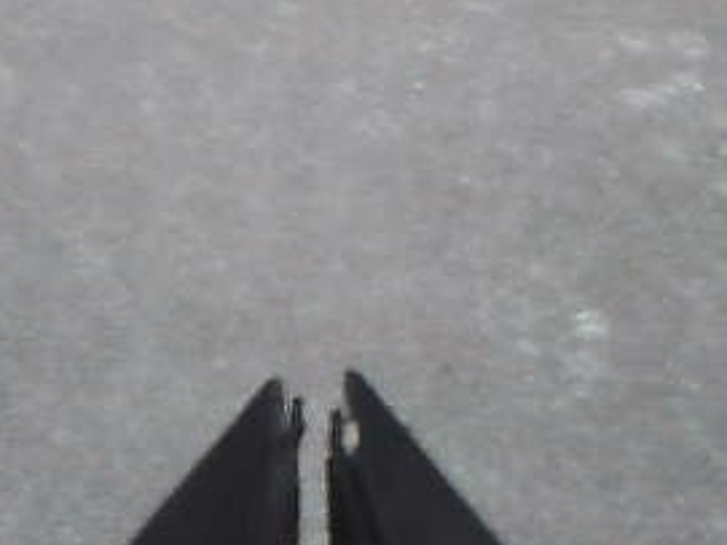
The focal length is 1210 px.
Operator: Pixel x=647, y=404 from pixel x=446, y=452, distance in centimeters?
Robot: About 5.4 centimetres, straight-line.
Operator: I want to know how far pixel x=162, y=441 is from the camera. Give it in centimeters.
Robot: That's 25.2 centimetres.
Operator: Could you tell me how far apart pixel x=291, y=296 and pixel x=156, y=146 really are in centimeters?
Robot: Roughly 6.1 centimetres.
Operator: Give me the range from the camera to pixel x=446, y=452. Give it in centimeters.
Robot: Somewhere near 26.6 centimetres.
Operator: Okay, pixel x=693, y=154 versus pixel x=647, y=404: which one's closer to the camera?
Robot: Pixel x=647, y=404 is in front.
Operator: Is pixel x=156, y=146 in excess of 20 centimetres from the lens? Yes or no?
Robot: Yes
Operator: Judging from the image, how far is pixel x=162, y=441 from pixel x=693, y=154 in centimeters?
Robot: Straight line: 19.3 centimetres.
